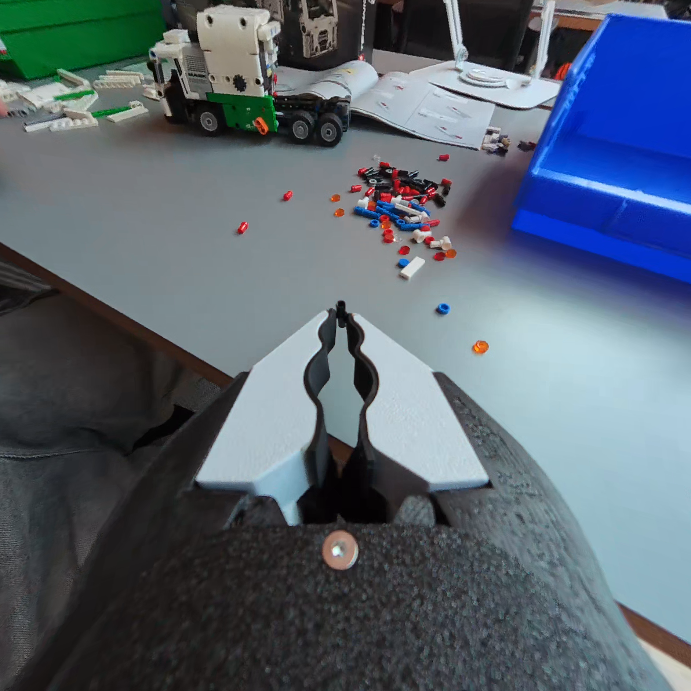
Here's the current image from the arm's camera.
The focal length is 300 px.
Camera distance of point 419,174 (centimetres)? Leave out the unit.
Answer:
31.3
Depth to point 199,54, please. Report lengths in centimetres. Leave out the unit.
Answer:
29.8
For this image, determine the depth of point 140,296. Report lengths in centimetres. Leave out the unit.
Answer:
20.1
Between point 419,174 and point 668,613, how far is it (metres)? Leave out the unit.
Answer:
0.349
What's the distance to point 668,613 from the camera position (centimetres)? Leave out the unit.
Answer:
11.1
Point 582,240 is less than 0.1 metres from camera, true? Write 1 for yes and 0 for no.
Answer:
0
